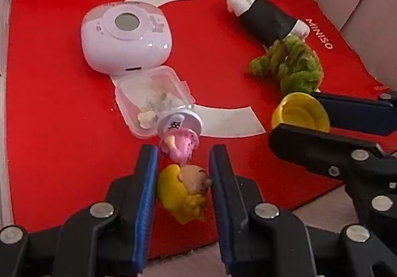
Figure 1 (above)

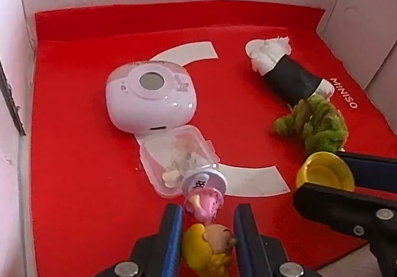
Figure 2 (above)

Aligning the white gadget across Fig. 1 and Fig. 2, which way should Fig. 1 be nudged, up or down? down
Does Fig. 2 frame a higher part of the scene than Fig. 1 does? yes
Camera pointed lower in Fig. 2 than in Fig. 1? no
